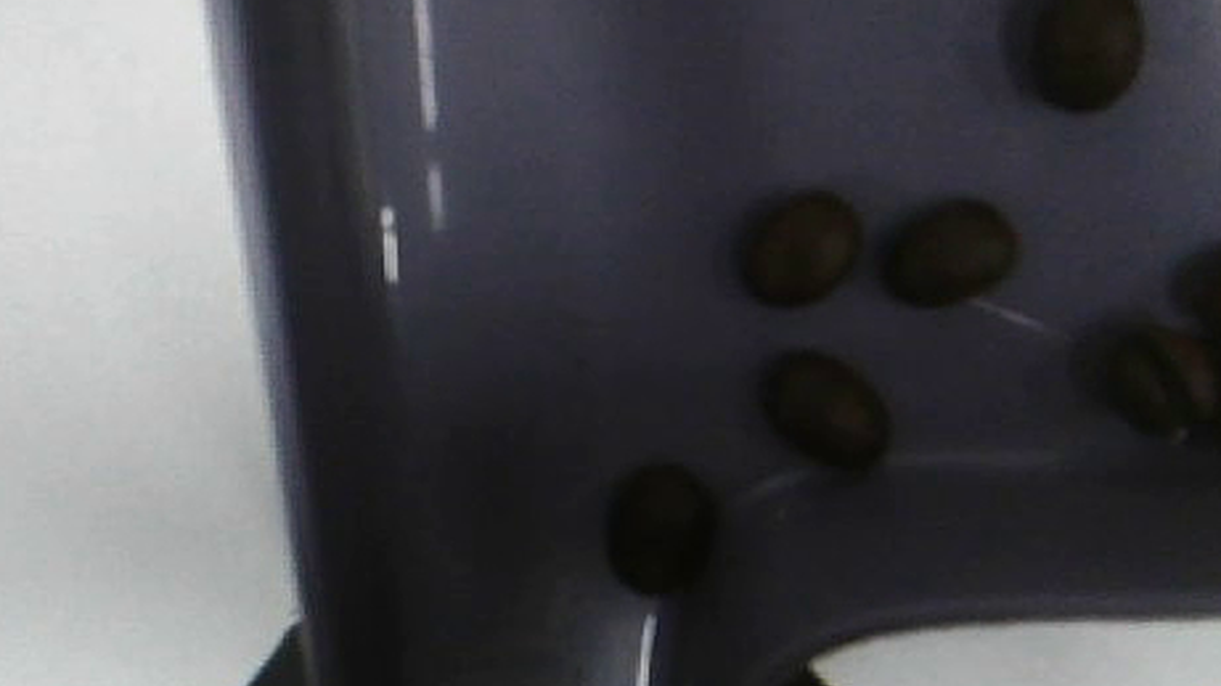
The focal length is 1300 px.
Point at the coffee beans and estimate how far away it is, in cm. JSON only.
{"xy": [817, 252], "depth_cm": 11.1}
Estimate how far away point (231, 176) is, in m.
0.118
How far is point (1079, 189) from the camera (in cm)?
11.1
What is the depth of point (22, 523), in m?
0.138
